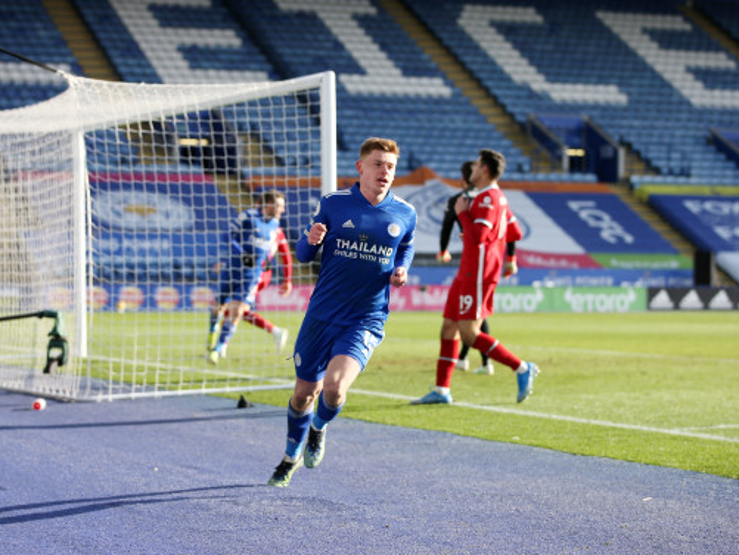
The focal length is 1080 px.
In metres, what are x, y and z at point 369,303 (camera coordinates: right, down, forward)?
(0.00, 0.14, 5.75)

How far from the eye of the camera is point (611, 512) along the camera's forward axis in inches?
203

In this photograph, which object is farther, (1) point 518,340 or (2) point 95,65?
(2) point 95,65

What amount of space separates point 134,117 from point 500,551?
7637 mm

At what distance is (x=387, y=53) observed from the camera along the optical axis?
40.5 m

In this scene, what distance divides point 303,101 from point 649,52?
1604cm

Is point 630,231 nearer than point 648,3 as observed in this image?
Yes

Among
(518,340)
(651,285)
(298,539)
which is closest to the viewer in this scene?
(298,539)

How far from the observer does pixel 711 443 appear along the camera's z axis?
24.1ft

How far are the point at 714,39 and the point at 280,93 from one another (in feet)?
135

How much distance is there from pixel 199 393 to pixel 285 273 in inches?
133

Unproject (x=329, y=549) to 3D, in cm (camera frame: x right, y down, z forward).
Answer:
(-16, 111, 440)

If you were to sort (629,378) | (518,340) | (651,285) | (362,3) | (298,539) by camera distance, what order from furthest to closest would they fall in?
1. (362,3)
2. (651,285)
3. (518,340)
4. (629,378)
5. (298,539)

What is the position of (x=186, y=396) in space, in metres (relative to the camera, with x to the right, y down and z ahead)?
(-1.74, 1.13, 10.22)

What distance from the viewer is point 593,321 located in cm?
2499

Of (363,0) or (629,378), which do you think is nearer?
(629,378)

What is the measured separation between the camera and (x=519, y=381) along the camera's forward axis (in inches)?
370

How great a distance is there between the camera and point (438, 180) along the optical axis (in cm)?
3463

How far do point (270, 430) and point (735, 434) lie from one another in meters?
3.35

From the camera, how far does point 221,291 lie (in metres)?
13.2

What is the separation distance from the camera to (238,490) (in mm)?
5677

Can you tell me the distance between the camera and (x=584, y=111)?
4063 cm

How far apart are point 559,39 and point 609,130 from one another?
607cm
